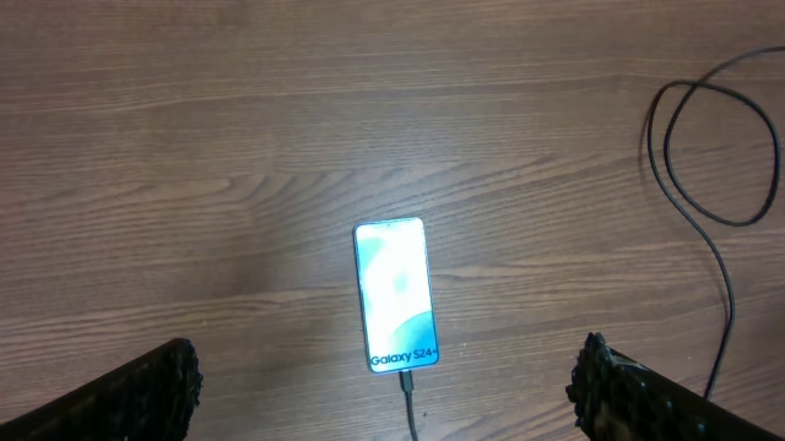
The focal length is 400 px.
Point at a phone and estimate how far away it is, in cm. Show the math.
Pixel: (394, 277)
Opposite edges: (387, 220), (404, 368)
Apparent span = sqrt((404 - 387)**2 + (368 - 220)**2) = 149 px
Physical span ~ 15.8 cm
Depth = focal length * physical span / apparent span = 400 * 15.8 / 149 = 42.4 cm
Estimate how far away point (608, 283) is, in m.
0.476
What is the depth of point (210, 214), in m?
0.412
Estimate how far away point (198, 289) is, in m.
0.402
